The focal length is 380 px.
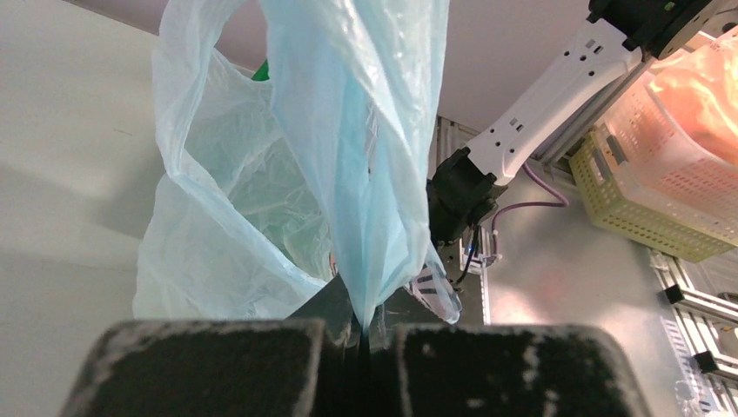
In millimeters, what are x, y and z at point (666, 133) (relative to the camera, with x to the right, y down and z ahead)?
(469, -121, 590)

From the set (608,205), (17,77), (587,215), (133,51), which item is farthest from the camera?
(587,215)

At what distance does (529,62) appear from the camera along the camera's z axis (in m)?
0.682

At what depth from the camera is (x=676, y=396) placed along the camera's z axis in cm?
53.8

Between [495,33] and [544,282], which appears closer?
[544,282]

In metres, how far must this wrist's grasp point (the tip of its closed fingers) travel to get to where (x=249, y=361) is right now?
0.118

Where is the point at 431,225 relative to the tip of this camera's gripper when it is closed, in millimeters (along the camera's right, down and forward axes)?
(85, 4, 380)

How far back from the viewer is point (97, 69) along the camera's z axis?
0.566 m

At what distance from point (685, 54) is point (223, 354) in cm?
87.2

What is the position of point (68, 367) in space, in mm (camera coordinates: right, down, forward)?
(-273, 143, 333)

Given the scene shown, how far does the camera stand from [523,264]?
604 mm

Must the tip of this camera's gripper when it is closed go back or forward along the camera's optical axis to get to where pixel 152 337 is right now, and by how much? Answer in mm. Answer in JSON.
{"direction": "back", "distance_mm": 116}

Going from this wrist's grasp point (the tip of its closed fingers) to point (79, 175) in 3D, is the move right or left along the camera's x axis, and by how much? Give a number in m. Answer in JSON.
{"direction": "left", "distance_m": 0.354}

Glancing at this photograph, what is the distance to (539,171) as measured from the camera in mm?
793

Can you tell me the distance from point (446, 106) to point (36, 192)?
67.2 cm

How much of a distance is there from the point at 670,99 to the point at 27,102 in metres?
0.960

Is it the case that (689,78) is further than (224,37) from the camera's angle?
No

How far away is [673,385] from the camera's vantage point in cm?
54.8

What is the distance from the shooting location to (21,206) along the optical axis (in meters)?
0.407

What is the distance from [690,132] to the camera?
0.581 metres

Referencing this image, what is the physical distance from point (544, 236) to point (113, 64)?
77.1 cm

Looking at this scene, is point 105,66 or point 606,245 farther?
point 606,245

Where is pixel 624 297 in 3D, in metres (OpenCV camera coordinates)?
(0.432, 0.152, 0.635)

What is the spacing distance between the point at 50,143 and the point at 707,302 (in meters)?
1.047

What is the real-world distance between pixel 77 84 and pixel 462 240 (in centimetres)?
61.2

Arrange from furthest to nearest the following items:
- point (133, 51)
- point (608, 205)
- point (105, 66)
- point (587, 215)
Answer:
point (587, 215), point (608, 205), point (133, 51), point (105, 66)

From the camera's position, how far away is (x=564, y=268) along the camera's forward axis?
630mm
